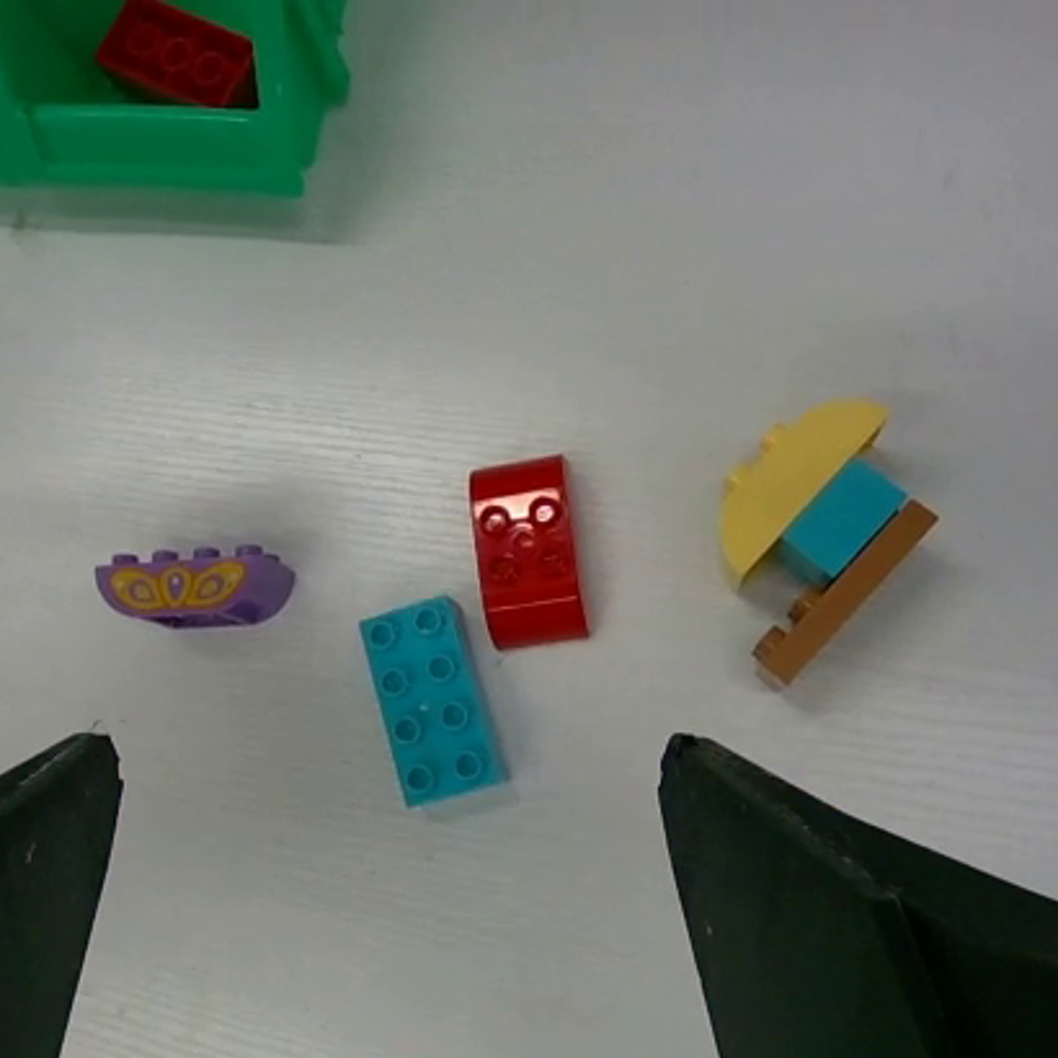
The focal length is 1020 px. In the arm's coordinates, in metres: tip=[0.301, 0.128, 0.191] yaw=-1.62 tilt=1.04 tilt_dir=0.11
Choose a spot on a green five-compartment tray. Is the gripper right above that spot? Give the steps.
Green five-compartment tray: at (16, 104)
Where the gripper would land: (547, 772)
Error right in the picture ≈ -0.178 m
Error up in the picture ≈ 0.241 m
Picture right, in the arm's axes = (cos(yaw), sin(yaw)) = (cos(-1.62), sin(-1.62)) = (-0.049, -0.999)
Picture up, in the arm's axes = (-sin(yaw), cos(yaw)) = (0.999, -0.049)
Move = error right * picture right + error up * picture up = -0.178 * (-0.049, -0.999) + 0.241 * (0.999, -0.049) = (0.249, 0.166) m
New position = tip + move = (0.301, 0.128) + (0.249, 0.166) = (0.550, 0.294) m
Distance to move = sqrt(0.249^2 + 0.166^2) = 0.299 m
Lined up (within 0.02 m)? 0.299 >= 0.02, so no
